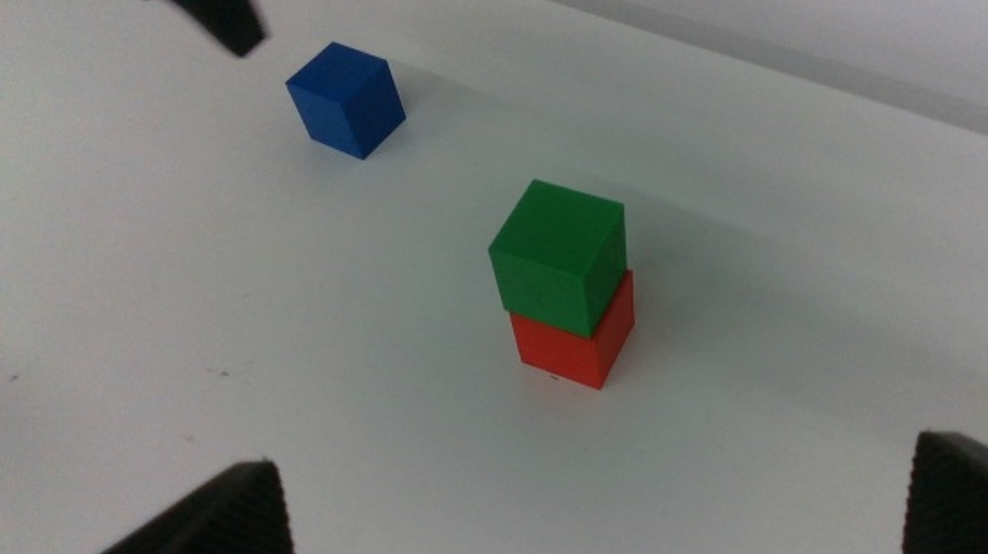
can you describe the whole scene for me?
there's a pale, mostly bare surface with a green cube sitting on top of a red one, and a blue cube off by itself. dark gripper fingers show at the bottom corners, and another dark object pokes in at the top left. a few small dark marks are scattered on the surface.
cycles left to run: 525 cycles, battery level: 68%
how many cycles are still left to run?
there are 525 cycles left to run.
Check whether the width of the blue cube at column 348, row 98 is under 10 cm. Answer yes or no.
yes
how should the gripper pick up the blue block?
gently, by two opposite sides
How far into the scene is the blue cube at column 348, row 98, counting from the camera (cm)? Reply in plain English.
The blue cube at column 348, row 98 is at a depth of 53.0 cm.
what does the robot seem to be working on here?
it looks like a block stacking task.
